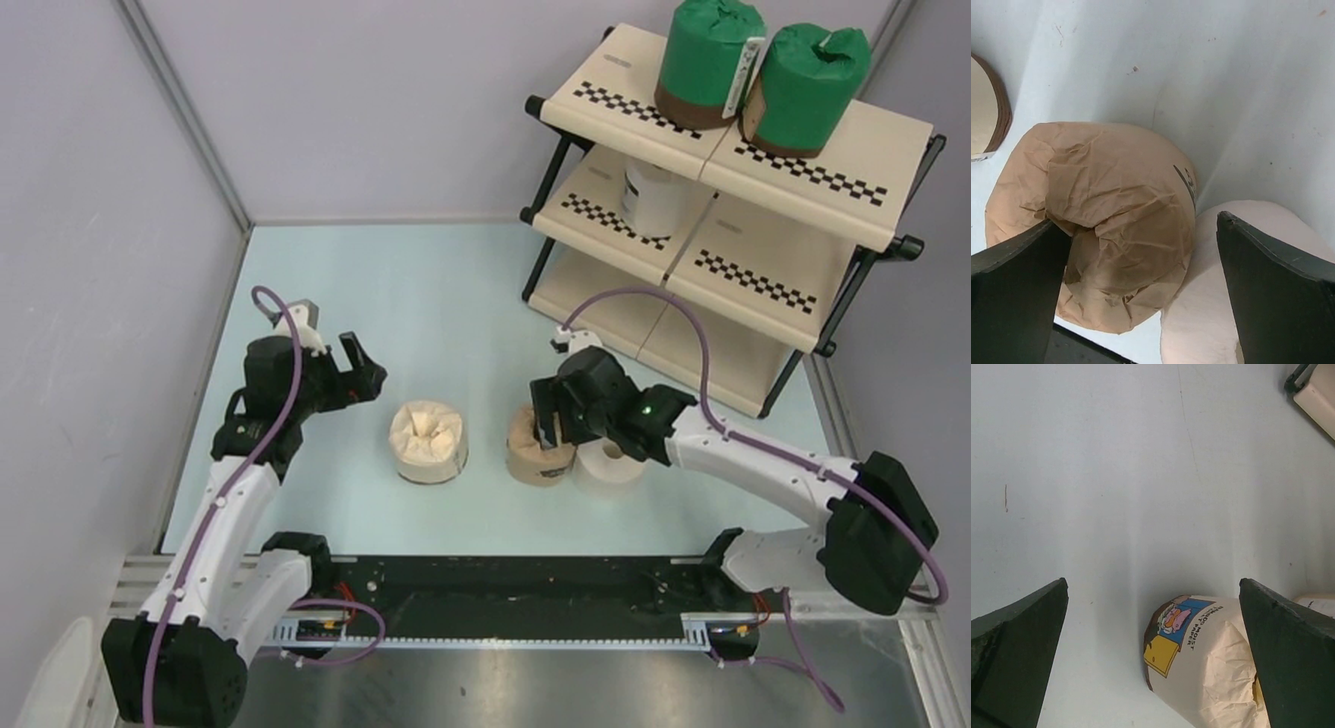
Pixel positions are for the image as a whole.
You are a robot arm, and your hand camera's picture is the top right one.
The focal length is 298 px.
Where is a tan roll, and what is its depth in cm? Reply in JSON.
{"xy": [1119, 190], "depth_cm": 11.7}
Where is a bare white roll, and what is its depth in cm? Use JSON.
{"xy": [1198, 304], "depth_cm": 14.5}
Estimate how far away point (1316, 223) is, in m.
0.224
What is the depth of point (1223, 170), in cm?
23.1
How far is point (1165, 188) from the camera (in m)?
0.127
